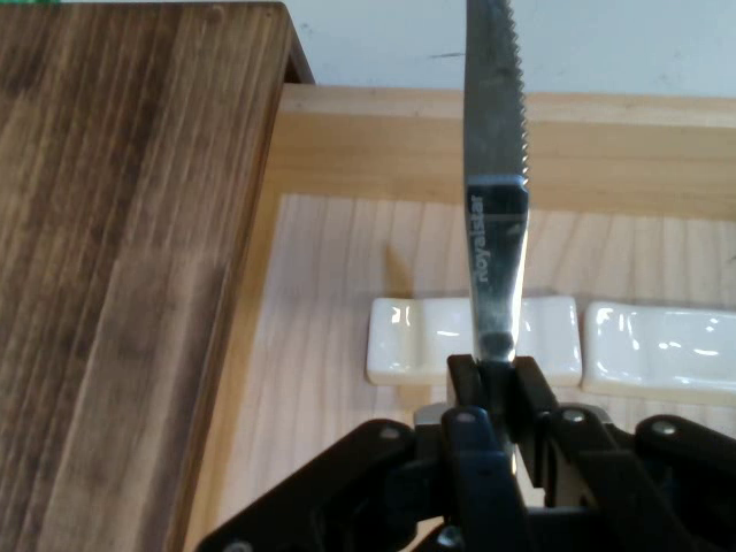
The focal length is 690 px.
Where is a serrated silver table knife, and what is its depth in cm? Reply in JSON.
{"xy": [495, 219], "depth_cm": 16.8}
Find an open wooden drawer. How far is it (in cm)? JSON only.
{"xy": [345, 150], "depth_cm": 35.5}
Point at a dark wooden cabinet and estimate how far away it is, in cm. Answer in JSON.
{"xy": [104, 265], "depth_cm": 29.0}
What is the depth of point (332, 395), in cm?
36.9
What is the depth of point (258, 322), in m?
0.390
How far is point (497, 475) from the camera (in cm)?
11.0
